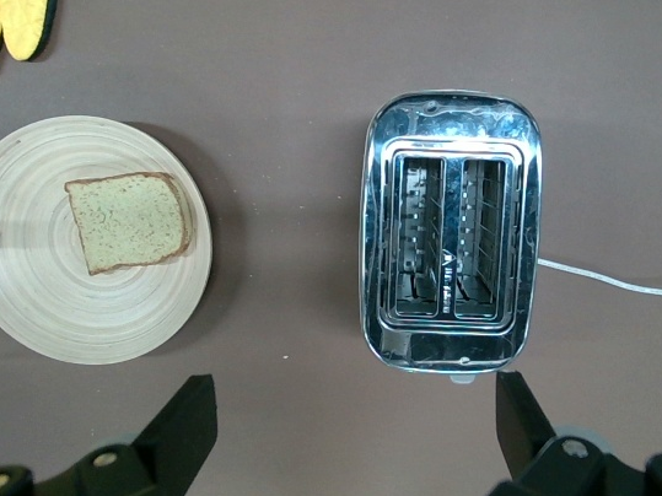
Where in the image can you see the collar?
I'd need a view that shows the collar, and this one doesn't.
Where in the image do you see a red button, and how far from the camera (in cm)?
I don't see any red button in this image.
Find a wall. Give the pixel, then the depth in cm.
There isn't a wall in this view.
Point to a plate.
42,317
